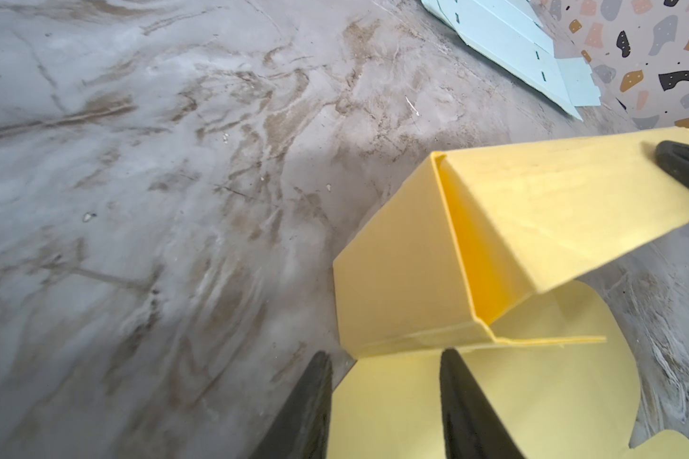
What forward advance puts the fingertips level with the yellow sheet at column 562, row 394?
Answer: 0.062 metres or so.
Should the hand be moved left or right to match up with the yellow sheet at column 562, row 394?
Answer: Right.
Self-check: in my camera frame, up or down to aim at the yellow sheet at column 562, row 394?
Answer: Down, toward the yellow sheet at column 562, row 394.
